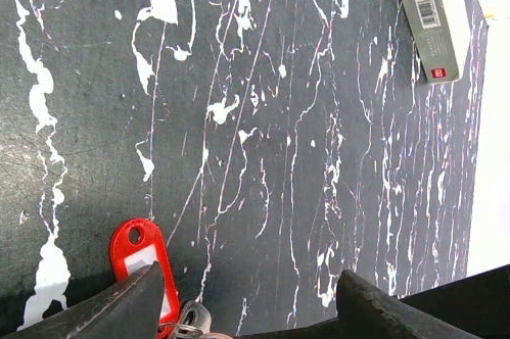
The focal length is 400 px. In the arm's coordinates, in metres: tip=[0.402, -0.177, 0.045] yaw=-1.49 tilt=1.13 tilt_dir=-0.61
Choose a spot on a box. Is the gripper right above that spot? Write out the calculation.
Box: pixel (434, 1)
Spot straight below the gripper: (188, 267)
Offset right in the picture ~ 0.253 m
Offset up in the picture ~ 0.188 m
Picture right, in the arm's axes = (cos(yaw), sin(yaw)) = (cos(-1.49), sin(-1.49)) = (0.081, -0.997)
Picture up, in the arm's axes = (-sin(yaw), cos(yaw)) = (0.997, 0.081)
Move = offset right * picture right + offset up * picture up = 0.253 * (0.081, -0.997) + 0.188 * (0.997, 0.081) = (0.208, -0.237) m
Goal = tip + move = (0.402, -0.177) + (0.208, -0.237) = (0.610, -0.414) m
Length of the move = sqrt(0.208**2 + (-0.237)**2) = 0.315 m
Lined up (within 0.02 m)? 0.315 >= 0.02, so no
